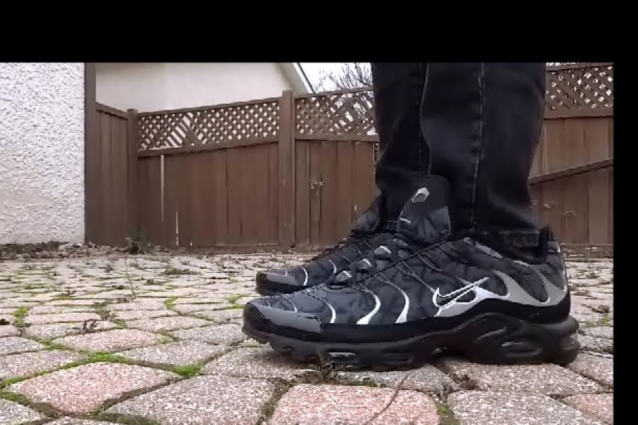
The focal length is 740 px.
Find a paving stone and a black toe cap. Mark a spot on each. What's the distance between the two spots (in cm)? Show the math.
Paving stone: pixel (354, 413), depth ~ 55.3 cm
Black toe cap: pixel (281, 321), depth ~ 67.2 cm
Gap in the image plane ~ 7.9 cm
Depth gap = 67.2 - 55.3 = 11.9 cm
Total distance = sqrt(gap in the image plane**2 + depth gap**2) = sqrt(7.9**2 + 11.9**2) = 14.3 cm
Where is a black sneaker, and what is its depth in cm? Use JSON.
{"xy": [427, 301], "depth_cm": 67.5}
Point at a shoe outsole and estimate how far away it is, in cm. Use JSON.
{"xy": [456, 342], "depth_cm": 68.7}
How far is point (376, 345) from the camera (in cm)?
66.3
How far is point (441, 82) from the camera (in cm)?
65.9
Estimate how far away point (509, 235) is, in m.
0.69
